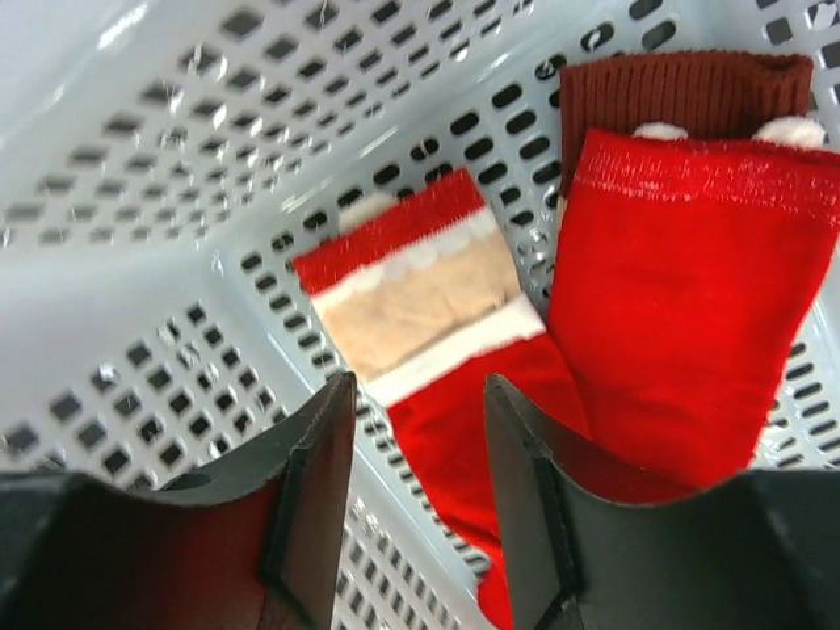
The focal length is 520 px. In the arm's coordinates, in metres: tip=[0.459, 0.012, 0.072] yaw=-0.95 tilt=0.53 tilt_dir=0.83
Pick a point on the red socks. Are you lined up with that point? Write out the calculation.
Red socks: at (683, 302)
Spot straight below the gripper: (433, 336)
Offset right in the picture ≈ 0.082 m
Offset up in the picture ≈ 0.018 m
Picture right, in the arm's axes = (cos(yaw), sin(yaw)) = (cos(-0.95), sin(-0.95)) = (0.582, -0.813)
Picture up, in the arm's axes = (-sin(yaw), cos(yaw)) = (0.813, 0.582)
Move = offset right · picture right + offset up · picture up = 0.082 · (0.582, -0.813) + 0.018 · (0.813, 0.582) = (0.062, -0.056) m
New position = tip + move = (0.459, 0.012) + (0.062, -0.056) = (0.521, -0.044) m
Length of the move = √(0.062² + (-0.056)²) = 0.084 m
Lined up (within 0.02 m)? 0.084 ≥ 0.02, so no
